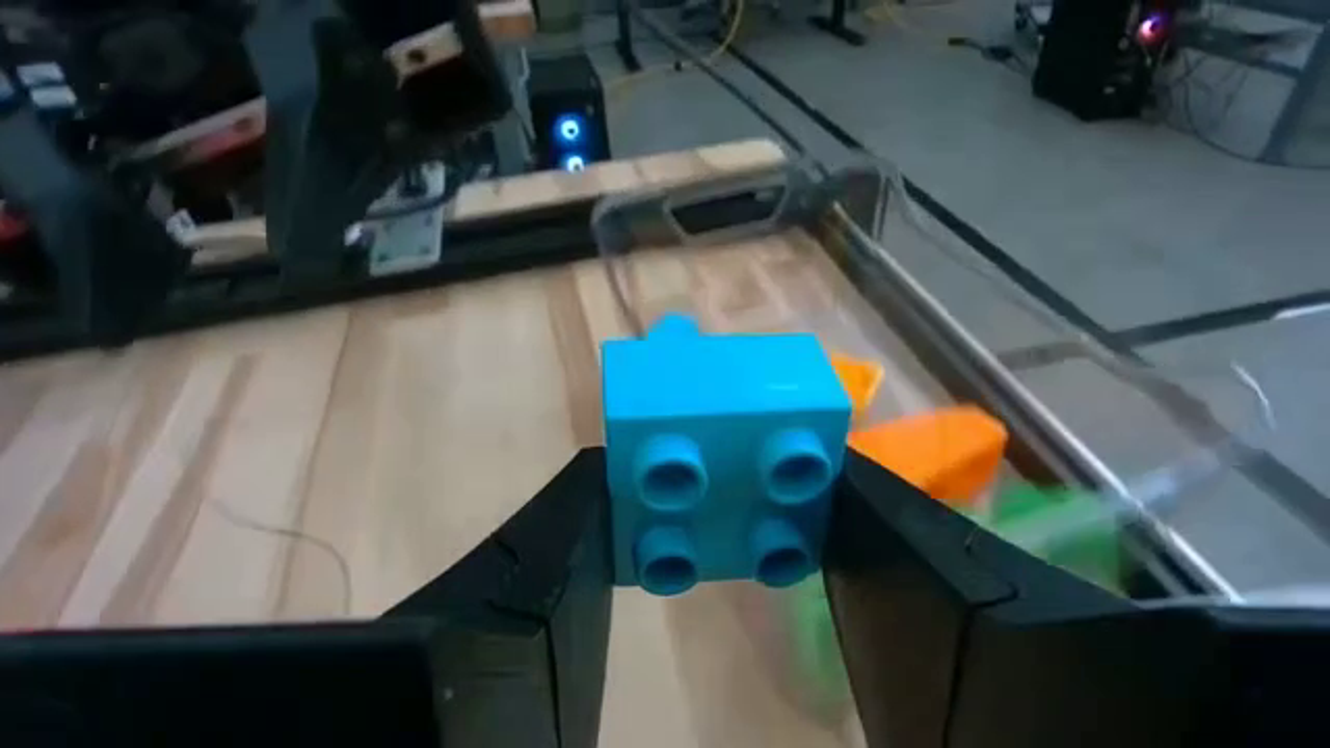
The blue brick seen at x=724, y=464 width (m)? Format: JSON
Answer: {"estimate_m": 0.032}
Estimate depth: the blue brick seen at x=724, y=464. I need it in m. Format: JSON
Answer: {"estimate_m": 0.090}
